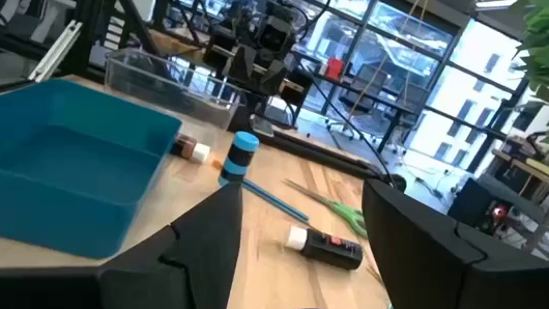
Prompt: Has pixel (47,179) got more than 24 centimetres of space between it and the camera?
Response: yes

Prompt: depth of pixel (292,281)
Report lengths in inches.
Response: 15.0 inches

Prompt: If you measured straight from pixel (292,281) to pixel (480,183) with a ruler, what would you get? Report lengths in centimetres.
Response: 364.8 centimetres

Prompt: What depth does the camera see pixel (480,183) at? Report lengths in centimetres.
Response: 338.7 centimetres

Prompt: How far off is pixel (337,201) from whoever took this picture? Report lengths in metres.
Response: 0.615 metres

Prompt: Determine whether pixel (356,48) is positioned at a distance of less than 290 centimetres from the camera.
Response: no

